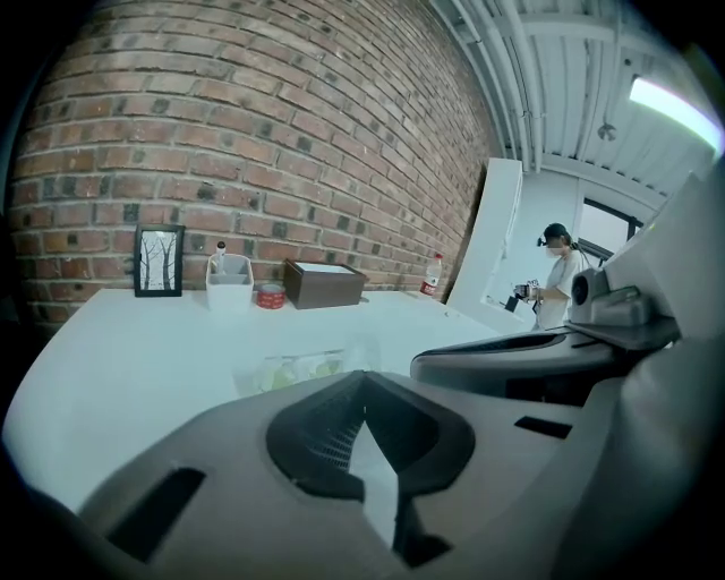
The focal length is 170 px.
Please determine how far apart the pack at (x=297, y=369) and pixel (x=265, y=154) are. Measure in metres. Answer in JSON.
Answer: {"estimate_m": 0.445}
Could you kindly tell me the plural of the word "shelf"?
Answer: Shelves
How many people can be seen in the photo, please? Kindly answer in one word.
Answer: One
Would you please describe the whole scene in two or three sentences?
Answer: A gripper is held over a white table that stands against a brick wall. Along the back of the table are a black-framed picture, a white holder, a red roll, a brown box and a bottle with a red cap, while a clear and greenish package lies nearer the gripper. In the background, someone in a white top and dark headwear stands beneath a white ceiling with a bright light.
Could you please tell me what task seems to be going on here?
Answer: Reaching for items on a table
